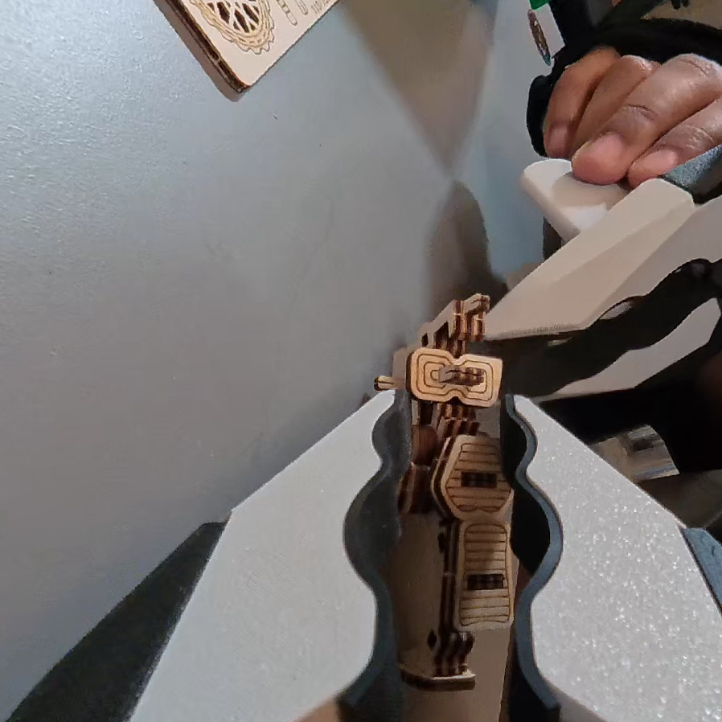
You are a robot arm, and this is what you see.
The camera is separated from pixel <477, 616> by 0.126 meters.
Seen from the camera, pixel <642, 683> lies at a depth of 0.063 meters.
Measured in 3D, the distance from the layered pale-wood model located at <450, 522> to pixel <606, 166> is 0.121 meters.
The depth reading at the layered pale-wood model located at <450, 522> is 0.136 meters.
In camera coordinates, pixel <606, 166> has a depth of 0.193 meters.
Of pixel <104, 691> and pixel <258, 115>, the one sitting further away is pixel <258, 115>.
